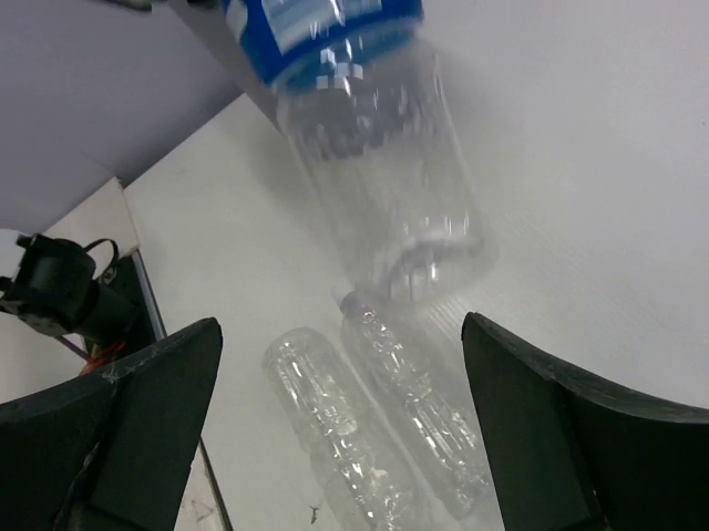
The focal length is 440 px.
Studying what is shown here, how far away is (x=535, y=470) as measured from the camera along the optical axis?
0.294 feet

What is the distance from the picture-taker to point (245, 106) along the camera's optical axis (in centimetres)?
67.6

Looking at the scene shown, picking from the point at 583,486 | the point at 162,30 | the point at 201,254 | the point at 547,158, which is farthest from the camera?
the point at 162,30

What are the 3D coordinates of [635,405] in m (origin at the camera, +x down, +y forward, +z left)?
(0.023, 0.072, -0.047)

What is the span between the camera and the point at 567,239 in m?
0.380

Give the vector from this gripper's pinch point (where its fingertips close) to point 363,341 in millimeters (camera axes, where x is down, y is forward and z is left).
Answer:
(46, 246, -12)

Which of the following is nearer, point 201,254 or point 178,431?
point 178,431

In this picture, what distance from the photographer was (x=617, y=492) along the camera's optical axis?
62 mm

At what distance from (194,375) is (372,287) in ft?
0.971

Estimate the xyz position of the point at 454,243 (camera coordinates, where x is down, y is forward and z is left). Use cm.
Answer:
(-2.4, 42.0, -9.4)

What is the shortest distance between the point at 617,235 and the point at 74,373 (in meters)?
0.617

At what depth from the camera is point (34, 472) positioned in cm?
6.5

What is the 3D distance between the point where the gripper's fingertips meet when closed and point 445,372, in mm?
219

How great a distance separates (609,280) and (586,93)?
215 mm

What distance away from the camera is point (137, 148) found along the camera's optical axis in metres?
0.699

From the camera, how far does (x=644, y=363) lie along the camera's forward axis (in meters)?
0.314

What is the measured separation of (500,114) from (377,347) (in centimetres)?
29.1

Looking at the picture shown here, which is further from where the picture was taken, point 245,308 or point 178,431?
point 245,308

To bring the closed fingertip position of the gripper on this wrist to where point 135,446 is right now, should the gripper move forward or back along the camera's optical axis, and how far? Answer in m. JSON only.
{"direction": "back", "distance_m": 0.056}

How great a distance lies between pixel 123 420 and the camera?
8.8 cm

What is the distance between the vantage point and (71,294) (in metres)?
0.435

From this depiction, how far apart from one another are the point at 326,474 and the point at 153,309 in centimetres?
31.1

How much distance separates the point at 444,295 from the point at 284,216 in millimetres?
229

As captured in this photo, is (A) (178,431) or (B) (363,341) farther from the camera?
(B) (363,341)

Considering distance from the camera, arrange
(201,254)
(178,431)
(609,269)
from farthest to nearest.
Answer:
(201,254) → (609,269) → (178,431)

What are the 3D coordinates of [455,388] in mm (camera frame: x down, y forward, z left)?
(92, 336, -76)

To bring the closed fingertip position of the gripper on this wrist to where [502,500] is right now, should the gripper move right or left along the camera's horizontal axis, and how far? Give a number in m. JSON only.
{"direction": "right", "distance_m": 0.043}
